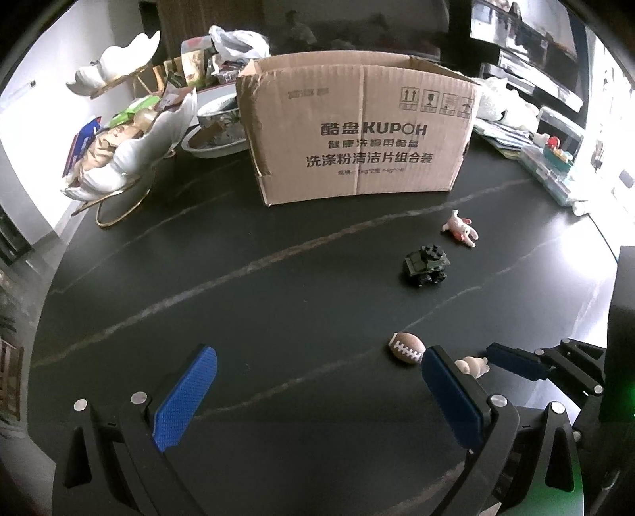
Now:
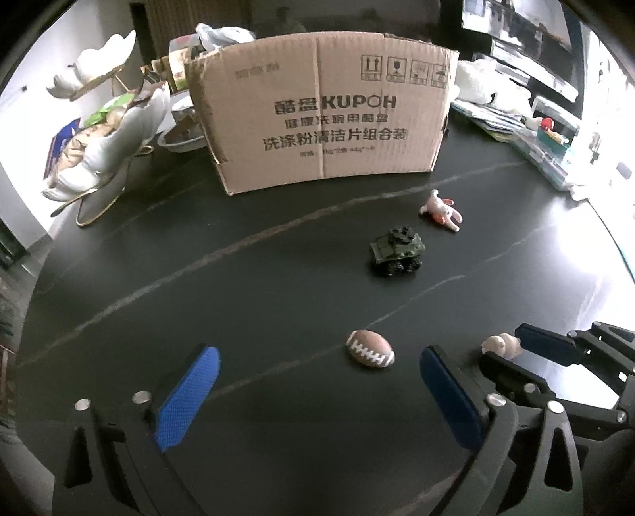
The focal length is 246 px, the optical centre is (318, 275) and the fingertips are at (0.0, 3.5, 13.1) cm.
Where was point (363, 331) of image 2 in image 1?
[402, 333]
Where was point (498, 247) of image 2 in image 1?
[507, 261]
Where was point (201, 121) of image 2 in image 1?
[249, 134]
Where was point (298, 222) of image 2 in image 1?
[337, 236]
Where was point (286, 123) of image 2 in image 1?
[329, 144]
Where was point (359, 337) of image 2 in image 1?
[400, 338]
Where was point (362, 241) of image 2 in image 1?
[395, 255]
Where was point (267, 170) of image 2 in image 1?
[306, 184]
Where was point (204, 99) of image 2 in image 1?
[254, 114]
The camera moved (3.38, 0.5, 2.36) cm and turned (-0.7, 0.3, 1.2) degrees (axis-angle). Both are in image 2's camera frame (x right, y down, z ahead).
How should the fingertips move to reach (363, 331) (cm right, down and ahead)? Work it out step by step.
In image 1: (402, 333)
Lens distortion: too large to triangulate
Estimated depth ~ 14.4 cm
Right of the camera = (x - centre x) * depth / focal length = (363 - 318) * 14.4 / 246 = 2.6 cm
Down from the camera = (y - centre y) * depth / focal length = (331 - 275) * 14.4 / 246 = 3.3 cm
From the fingertips = (right, down, depth) - fingertips = (2.6, 3.3, 14.4) - (0.0, 3.5, 13.1) = (2.6, -0.2, 1.3) cm
Would closing now pinch that exact spot? maybe
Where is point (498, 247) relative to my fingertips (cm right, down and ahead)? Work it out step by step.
In image 1: (507, 261)
Lens distortion: too large to triangulate
Estimated depth ~ 18.6 cm
Right of the camera ~ 17.1 cm
Down from the camera ~ -2.7 cm
From the fingertips = (right, down, depth) - fingertips = (17.1, -2.7, 18.6) - (0.0, 3.5, 13.1) = (17.1, -6.2, 5.5) cm
Would closing now pinch that exact spot? no
